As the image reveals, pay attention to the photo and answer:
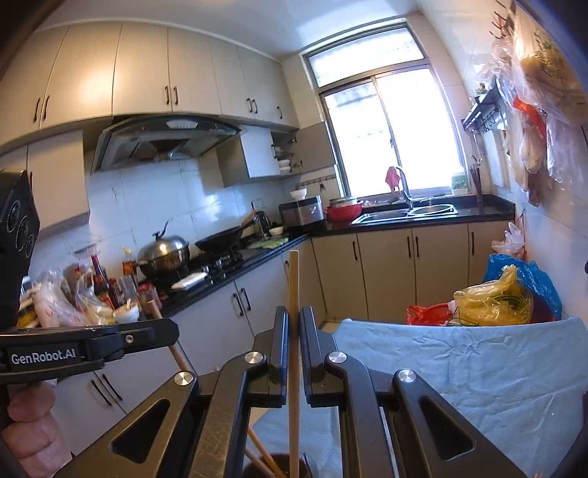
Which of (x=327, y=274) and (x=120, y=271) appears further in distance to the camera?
(x=327, y=274)

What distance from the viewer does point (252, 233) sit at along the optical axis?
6.244ft

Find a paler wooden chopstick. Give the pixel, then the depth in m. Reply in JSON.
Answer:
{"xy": [294, 331], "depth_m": 0.109}

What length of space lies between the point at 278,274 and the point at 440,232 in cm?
101.3

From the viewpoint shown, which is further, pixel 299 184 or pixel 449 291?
pixel 299 184

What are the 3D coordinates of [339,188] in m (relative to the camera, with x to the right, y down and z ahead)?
(0.453, -0.592, 1.960)

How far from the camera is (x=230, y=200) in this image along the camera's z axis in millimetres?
1752

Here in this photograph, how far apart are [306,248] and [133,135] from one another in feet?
4.23

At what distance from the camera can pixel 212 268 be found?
1139 millimetres

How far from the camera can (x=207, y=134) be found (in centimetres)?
109.8

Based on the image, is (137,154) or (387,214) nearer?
(137,154)

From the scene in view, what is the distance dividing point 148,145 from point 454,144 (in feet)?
7.06

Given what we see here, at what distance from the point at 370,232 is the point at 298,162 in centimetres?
110.7

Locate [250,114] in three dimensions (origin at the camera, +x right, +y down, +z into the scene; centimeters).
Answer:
(-29.0, -102.0, 140.3)

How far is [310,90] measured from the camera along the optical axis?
173.6cm

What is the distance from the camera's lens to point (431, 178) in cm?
154.0

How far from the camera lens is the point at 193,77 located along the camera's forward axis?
99.4cm

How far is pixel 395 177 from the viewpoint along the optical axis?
143.7 cm
